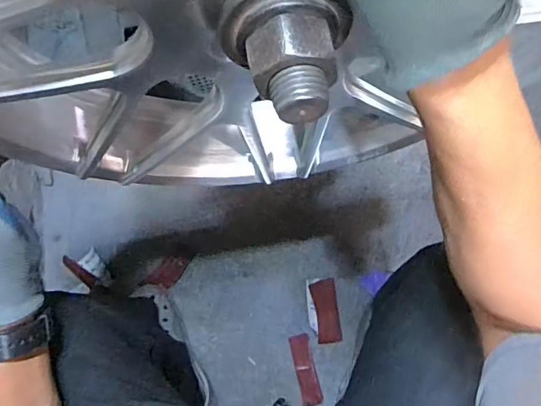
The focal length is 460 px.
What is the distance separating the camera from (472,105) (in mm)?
225

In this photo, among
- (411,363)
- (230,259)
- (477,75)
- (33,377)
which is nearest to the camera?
(477,75)

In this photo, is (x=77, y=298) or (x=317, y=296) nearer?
(x=77, y=298)

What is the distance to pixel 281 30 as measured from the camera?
27.9cm

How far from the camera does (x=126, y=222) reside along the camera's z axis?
959 millimetres

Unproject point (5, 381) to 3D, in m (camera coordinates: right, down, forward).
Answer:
(-0.206, 0.139, 0.375)

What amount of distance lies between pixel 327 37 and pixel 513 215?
15.6 centimetres

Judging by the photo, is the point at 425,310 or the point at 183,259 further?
the point at 183,259

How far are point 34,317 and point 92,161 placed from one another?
0.144m

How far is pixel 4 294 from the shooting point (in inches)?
14.29

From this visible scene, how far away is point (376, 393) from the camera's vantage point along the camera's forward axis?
0.501m

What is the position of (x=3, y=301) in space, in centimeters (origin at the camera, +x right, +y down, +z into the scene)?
(-20.1, 7.5, 36.4)

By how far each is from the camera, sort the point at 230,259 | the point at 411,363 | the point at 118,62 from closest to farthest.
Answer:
1. the point at 118,62
2. the point at 411,363
3. the point at 230,259

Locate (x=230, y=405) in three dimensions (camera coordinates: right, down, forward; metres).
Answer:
(-0.071, 0.366, 0.846)

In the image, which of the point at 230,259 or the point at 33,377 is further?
the point at 230,259

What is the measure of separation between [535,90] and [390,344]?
0.785 metres

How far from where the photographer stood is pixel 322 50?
281 mm

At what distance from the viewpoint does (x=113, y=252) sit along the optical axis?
947mm

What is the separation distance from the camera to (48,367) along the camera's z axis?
1.347ft

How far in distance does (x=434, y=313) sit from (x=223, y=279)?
0.516 metres

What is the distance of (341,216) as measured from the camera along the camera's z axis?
0.967m

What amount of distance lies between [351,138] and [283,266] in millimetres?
448

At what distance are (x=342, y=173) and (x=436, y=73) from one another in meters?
0.796
